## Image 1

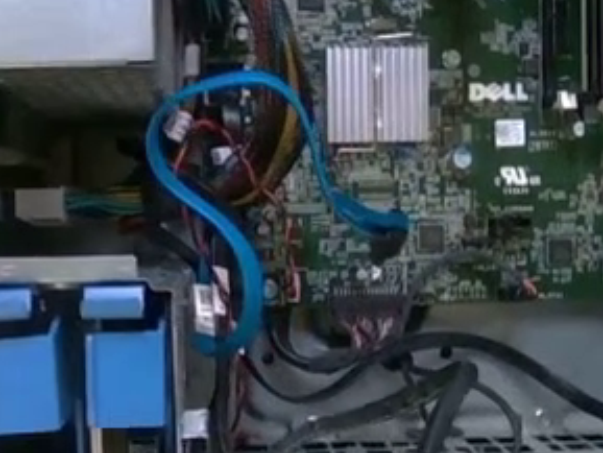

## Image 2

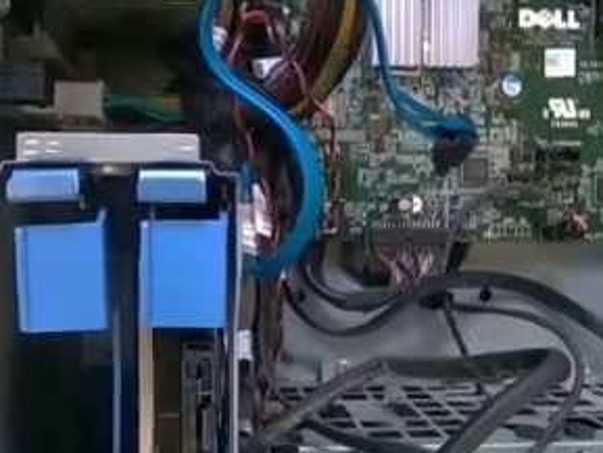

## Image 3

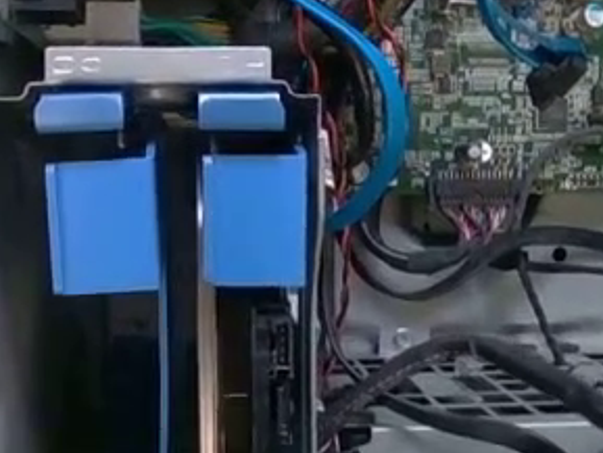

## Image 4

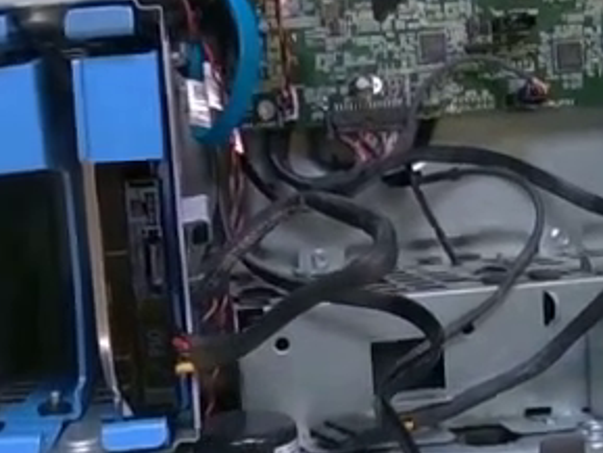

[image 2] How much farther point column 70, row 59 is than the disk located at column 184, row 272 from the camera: 84 mm.
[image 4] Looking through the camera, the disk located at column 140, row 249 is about 210 mm away.
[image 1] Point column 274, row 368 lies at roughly 371 mm from the camera.
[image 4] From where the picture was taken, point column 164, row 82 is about 207 mm away.
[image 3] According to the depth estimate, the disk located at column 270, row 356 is 171 mm from the camera.
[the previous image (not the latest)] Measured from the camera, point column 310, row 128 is 167 mm away.
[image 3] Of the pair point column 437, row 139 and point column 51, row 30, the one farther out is point column 437, row 139.
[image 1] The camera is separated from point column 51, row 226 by 280 mm.
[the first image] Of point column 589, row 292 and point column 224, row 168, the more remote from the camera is point column 589, row 292.
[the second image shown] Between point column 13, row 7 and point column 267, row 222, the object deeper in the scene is point column 267, row 222.
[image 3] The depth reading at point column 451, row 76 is 307 mm.
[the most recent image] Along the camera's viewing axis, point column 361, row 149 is 345 mm out.
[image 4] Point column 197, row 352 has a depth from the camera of 207 mm.
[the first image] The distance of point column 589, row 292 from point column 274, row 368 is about 146 mm.
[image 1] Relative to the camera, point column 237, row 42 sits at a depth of 349 mm.
